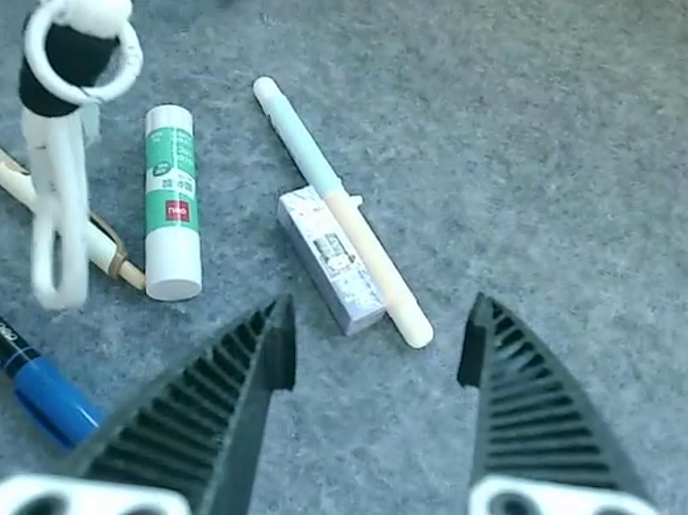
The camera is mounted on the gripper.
Q1. Determine the physical width of the glue stick.
A1. Around 1.9 centimetres across.

